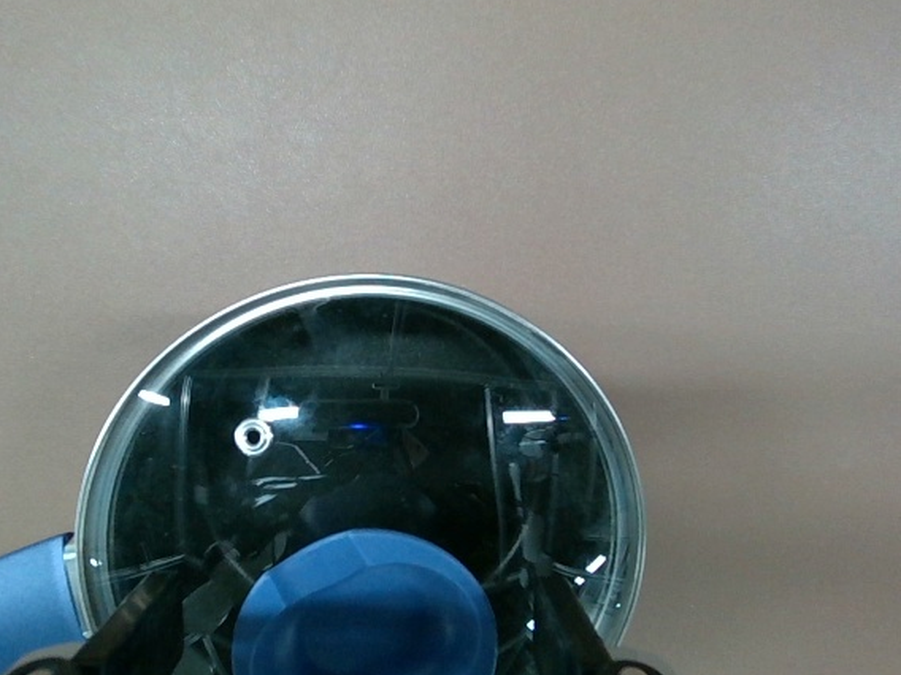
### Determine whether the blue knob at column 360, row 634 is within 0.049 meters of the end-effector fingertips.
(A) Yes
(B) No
A

